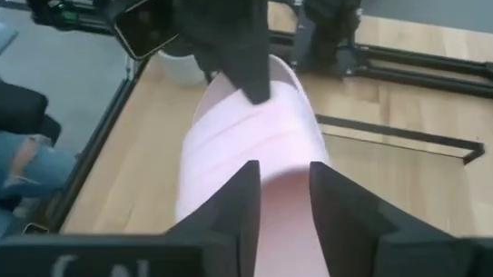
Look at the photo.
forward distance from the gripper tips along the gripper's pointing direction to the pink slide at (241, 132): 0.062 meters
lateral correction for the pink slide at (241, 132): left
